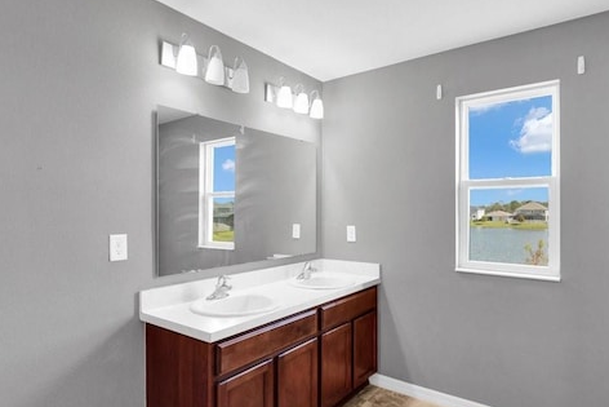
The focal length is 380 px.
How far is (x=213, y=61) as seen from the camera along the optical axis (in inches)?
84.4

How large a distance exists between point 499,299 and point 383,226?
937 mm

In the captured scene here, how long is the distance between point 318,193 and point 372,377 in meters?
1.53

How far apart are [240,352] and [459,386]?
5.37ft

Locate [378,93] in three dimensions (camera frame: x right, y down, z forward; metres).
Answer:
(0.58, -0.84, 2.92)

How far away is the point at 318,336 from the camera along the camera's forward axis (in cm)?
226

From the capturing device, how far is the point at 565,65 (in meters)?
2.16

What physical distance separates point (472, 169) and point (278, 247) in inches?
58.2

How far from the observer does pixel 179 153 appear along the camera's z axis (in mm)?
2160

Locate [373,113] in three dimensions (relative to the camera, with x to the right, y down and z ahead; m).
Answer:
(0.54, -0.70, 2.95)

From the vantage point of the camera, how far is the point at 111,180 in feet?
6.19

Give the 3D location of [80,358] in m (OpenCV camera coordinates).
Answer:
(-1.00, 0.70, 1.74)

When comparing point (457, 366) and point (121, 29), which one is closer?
point (121, 29)

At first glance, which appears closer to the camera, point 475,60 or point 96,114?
point 96,114

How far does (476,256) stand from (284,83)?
73.3 inches

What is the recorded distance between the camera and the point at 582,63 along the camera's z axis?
2100 millimetres

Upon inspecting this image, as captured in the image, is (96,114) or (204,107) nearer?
(96,114)

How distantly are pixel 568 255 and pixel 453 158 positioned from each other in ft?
2.98

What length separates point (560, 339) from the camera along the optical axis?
7.01ft

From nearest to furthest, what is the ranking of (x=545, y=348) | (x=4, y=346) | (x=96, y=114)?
(x=4, y=346) → (x=96, y=114) → (x=545, y=348)

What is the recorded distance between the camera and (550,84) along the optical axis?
2247mm

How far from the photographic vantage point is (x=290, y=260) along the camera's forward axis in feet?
9.49

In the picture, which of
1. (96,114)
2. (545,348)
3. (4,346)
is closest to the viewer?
(4,346)
